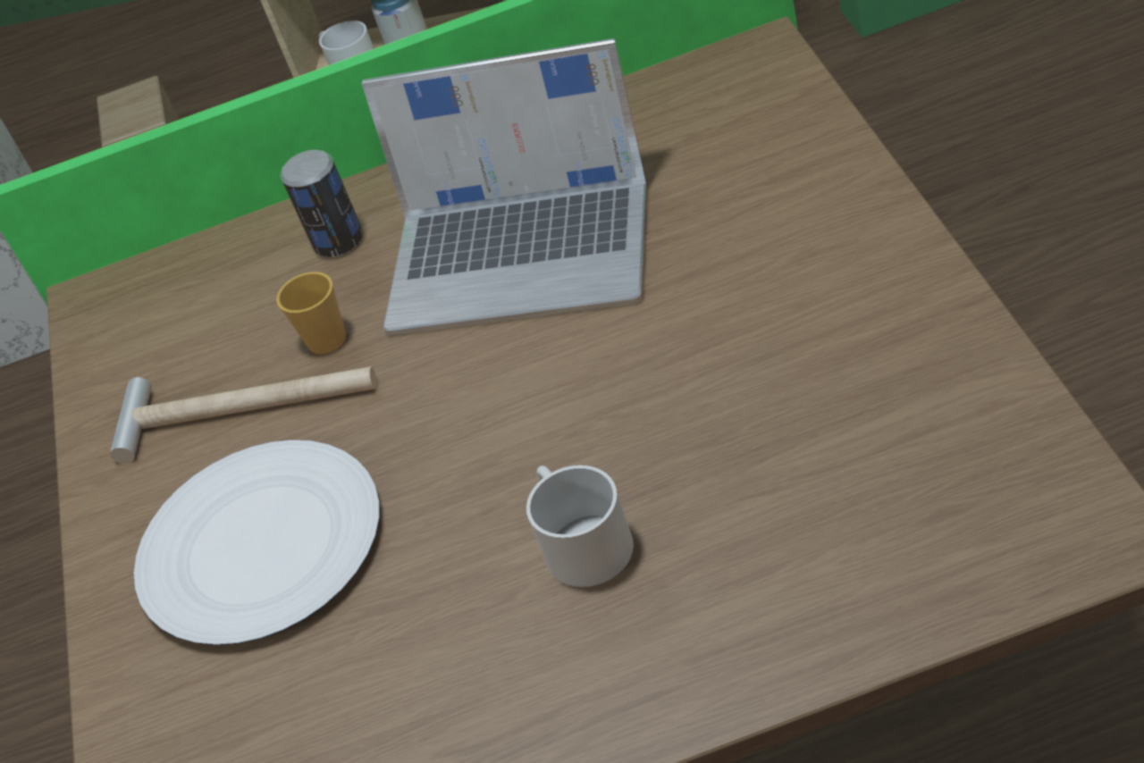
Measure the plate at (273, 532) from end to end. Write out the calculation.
Actual size ≈ 26.3 cm
Endpoints: (140, 600), (373, 483)
Apparent size = √((373 − 140)² + (600 − 483)²) = 261 px
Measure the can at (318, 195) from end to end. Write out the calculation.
Actual size ≈ 13.2 cm
Endpoints: (300, 154), (344, 253)
Apparent size = √((344 − 300)² + (253 − 154)²) = 108 px
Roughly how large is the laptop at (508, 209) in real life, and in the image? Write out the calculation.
Actual size ≈ 30.4 cm
Endpoints: (489, 59), (523, 318)
Apparent size = √((523 − 489)² + (318 − 59)²) = 261 px
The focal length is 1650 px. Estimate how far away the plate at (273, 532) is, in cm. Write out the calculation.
Depth = focal length × actual size ÷ apparent size = 1650 × 26.3 ÷ 261 = 166.3 cm
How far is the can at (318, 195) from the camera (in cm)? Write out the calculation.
Depth = focal length × actual size ÷ apparent size = 1650 × 13.2 ÷ 108 = 201.7 cm
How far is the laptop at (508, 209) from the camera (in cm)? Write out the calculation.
Depth = focal length × actual size ÷ apparent size = 1650 × 30.4 ÷ 261 = 192.2 cm
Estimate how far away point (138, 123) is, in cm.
360.5
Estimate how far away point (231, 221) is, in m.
2.122
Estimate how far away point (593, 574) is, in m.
1.558
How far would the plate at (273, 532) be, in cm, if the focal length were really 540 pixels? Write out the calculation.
Depth = focal length × actual size ÷ apparent size = 540 × 26.3 ÷ 261 = 54.4 cm
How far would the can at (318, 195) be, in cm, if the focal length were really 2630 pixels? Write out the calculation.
Depth = focal length × actual size ÷ apparent size = 2630 × 13.2 ÷ 108 = 321.4 cm
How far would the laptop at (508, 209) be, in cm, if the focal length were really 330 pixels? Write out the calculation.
Depth = focal length × actual size ÷ apparent size = 330 × 30.4 ÷ 261 = 38.4 cm
